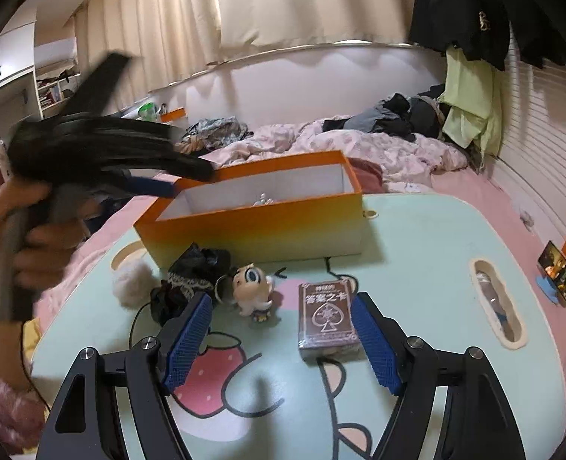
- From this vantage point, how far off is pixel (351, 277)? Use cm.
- 19.3 cm
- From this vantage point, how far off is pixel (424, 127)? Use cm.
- 81.0 cm
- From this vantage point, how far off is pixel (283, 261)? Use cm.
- 22.9 cm
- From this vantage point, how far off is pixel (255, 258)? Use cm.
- 23.1 cm
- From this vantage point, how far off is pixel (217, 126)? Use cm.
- 125.8 cm
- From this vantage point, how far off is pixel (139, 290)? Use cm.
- 23.1 cm
